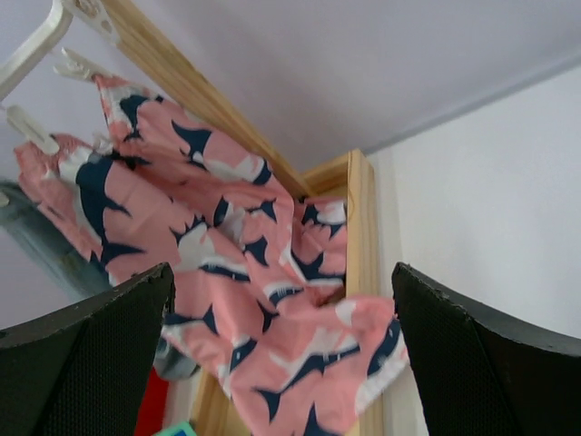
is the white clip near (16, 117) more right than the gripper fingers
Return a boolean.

False

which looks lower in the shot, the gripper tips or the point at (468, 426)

The point at (468, 426).

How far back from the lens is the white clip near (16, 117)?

33 centimeters.

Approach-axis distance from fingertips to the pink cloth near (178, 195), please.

24 centimeters.

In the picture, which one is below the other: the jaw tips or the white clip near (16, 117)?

The jaw tips.

